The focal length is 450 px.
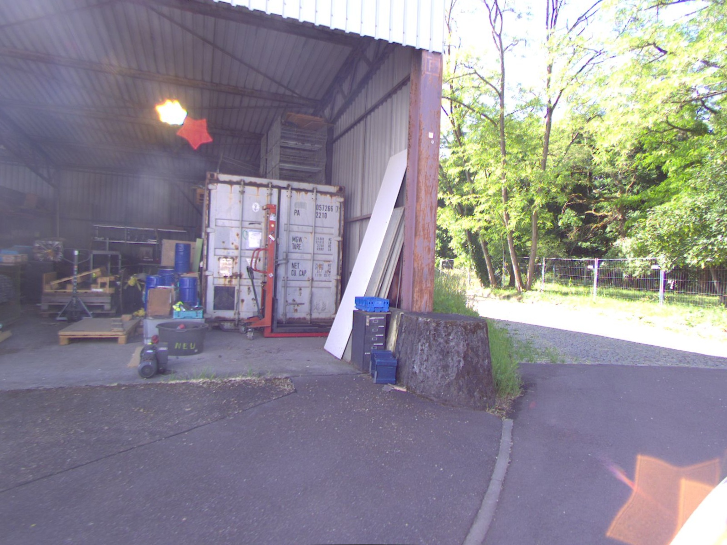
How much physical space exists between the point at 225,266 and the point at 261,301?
844 millimetres

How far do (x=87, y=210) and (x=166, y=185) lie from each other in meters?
2.88

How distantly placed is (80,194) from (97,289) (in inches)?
412

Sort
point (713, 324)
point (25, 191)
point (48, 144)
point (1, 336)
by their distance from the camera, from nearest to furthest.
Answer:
point (1, 336), point (713, 324), point (48, 144), point (25, 191)

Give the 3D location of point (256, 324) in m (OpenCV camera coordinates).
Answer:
(-1.68, 0.79, 7.12)

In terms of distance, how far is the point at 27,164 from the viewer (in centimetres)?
1350

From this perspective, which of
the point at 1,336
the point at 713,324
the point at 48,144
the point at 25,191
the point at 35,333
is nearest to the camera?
the point at 1,336

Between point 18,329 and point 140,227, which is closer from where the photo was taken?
point 18,329

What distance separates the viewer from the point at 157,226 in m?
16.8

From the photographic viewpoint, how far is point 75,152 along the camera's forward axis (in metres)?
15.3

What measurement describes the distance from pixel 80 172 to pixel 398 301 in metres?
15.6

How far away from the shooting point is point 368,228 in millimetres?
6813

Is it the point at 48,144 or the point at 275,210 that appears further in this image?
the point at 48,144

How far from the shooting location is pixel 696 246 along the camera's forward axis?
1274 centimetres

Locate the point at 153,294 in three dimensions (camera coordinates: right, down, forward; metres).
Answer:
(-2.99, 0.30, 6.46)

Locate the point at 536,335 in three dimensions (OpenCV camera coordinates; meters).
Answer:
(3.82, 1.34, 9.97)

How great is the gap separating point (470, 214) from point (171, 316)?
1968 centimetres

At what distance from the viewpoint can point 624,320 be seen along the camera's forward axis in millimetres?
13530

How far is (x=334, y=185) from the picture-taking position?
8.29 meters

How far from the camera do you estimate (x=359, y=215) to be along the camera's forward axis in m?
8.02

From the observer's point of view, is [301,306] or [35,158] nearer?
[301,306]

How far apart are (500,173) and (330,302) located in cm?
1716

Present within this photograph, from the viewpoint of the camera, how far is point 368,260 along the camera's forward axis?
20.9ft
